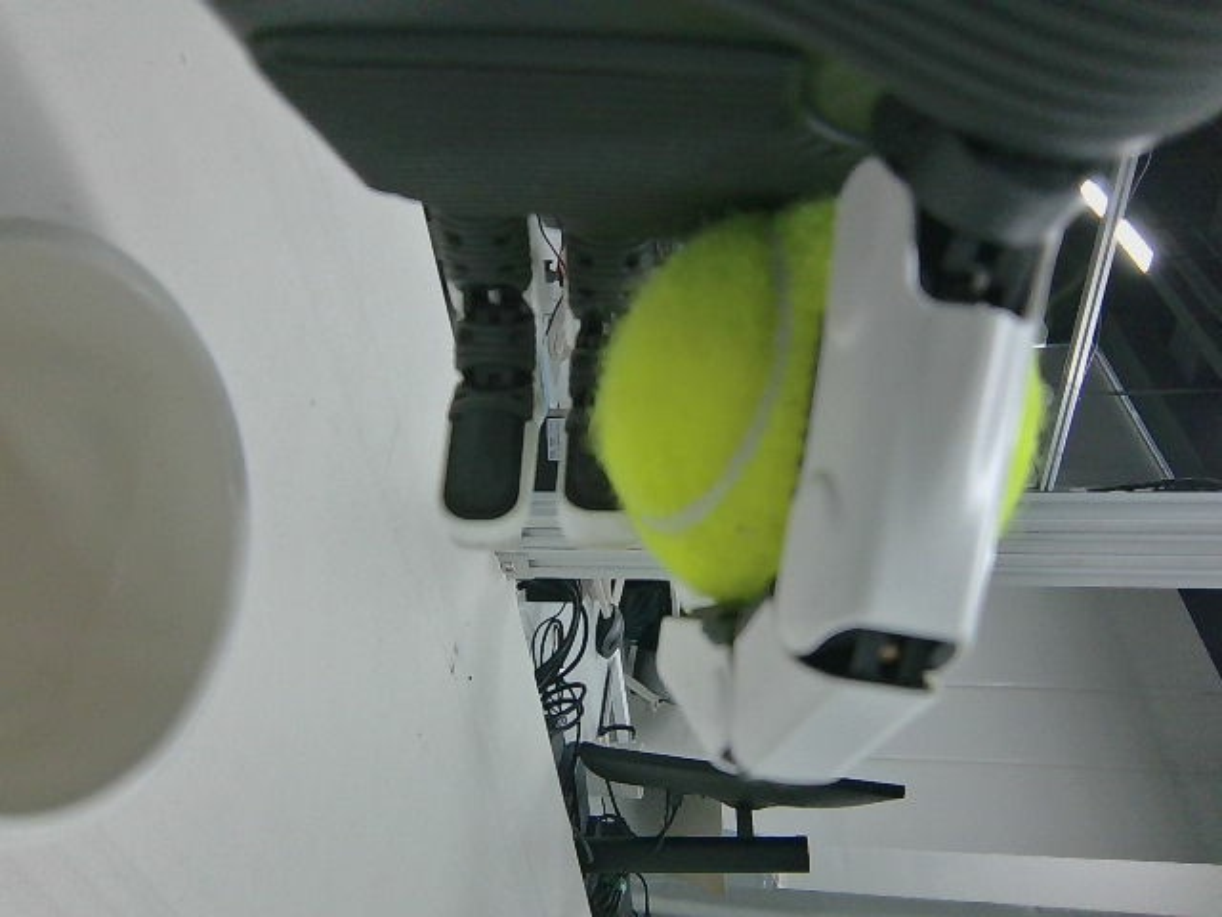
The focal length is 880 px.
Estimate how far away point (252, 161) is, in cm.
34.5
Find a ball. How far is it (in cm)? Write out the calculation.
Location: (736, 411)
Endpoints: (675, 577), (731, 219)
Apparent size = √((731 - 675)² + (577 - 219)²) = 362 px
Physical size ≈ 4.2 cm
Depth = focal length · physical size / apparent size = 880 · 4.2 / 362 = 10.2 cm
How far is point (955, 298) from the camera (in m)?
0.074
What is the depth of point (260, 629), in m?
0.349
